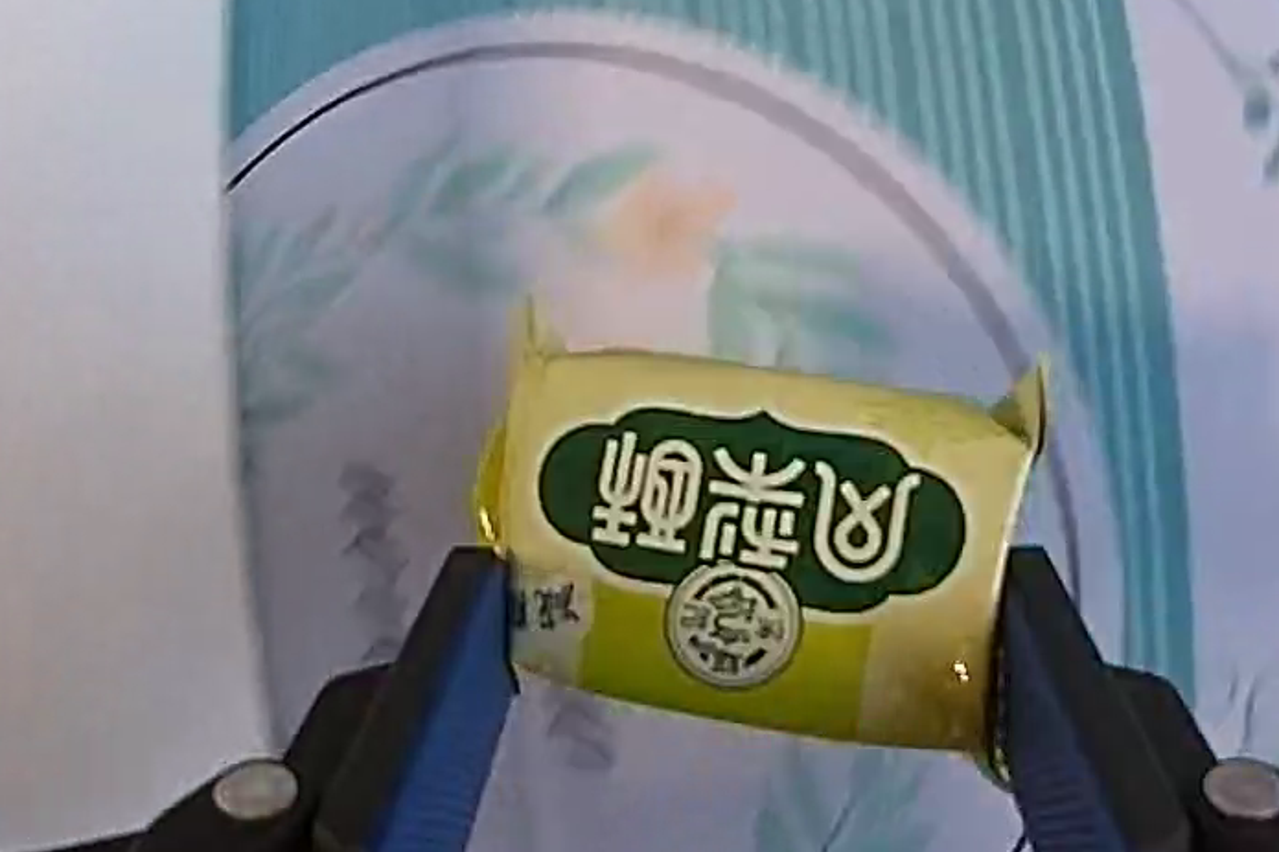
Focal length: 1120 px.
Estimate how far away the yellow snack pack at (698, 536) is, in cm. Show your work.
Physical span ≈ 5.9 cm
Edges: (475, 509), (1005, 574)
Span in pixels = √((1005 - 475)² + (574 - 509)²) = 534 px
Distance from the camera = focal length · physical span / span in pixels = 1120 · 5.9 / 534 = 12.4 cm
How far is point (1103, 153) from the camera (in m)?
0.157
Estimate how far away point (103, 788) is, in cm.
13.6
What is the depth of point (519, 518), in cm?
12.0
